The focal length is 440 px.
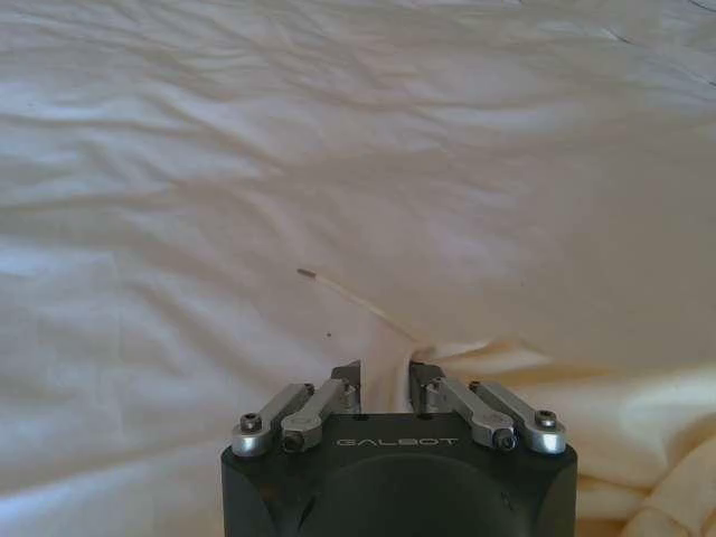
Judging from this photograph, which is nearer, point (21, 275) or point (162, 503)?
point (162, 503)

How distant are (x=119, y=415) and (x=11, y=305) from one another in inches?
3.78

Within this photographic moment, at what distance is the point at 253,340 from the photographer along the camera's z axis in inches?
9.63

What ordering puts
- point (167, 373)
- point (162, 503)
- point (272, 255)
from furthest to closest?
point (272, 255) > point (167, 373) > point (162, 503)

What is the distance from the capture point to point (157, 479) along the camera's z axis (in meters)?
0.195

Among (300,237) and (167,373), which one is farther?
(300,237)

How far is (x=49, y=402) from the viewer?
0.695 feet

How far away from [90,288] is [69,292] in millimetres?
10

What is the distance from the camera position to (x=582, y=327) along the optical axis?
27.6 cm

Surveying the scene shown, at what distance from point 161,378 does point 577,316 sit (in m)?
0.249

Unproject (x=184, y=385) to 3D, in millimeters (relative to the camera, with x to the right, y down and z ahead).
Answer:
(-90, 57, 224)

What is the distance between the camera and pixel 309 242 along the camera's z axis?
0.974 ft

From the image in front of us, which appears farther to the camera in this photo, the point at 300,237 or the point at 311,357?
the point at 300,237

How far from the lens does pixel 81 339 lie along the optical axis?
0.234m

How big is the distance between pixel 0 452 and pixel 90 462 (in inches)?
1.48

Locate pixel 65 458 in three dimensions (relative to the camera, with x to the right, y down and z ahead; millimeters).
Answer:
(-133, 83, 196)

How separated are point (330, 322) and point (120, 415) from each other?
11.6 centimetres

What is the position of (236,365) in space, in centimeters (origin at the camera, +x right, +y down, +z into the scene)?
(-6.6, 4.8, 23.4)

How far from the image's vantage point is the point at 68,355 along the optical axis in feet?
0.749

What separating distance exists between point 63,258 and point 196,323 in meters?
0.099

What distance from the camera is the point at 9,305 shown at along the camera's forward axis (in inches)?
9.48

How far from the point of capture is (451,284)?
286mm

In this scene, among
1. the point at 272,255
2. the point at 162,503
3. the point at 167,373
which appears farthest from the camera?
the point at 272,255
